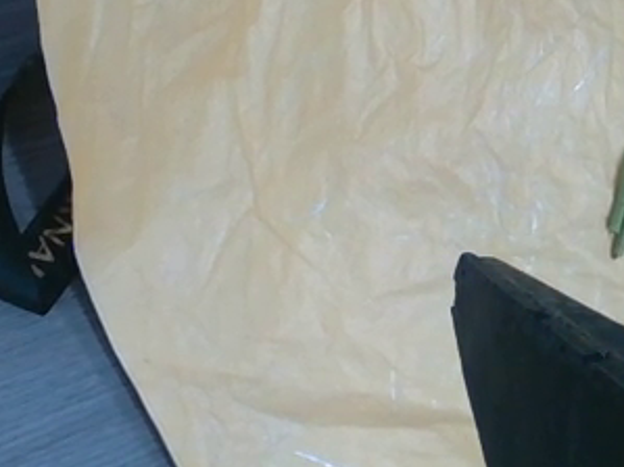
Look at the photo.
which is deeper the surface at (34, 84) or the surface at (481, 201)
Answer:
the surface at (481, 201)
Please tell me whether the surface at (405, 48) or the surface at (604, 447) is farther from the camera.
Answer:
the surface at (405, 48)
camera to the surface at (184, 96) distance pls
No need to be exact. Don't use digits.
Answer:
thirty-one centimetres
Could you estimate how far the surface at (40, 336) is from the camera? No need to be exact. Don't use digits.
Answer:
thirty-three centimetres
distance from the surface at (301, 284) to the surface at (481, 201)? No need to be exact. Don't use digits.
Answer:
ten centimetres
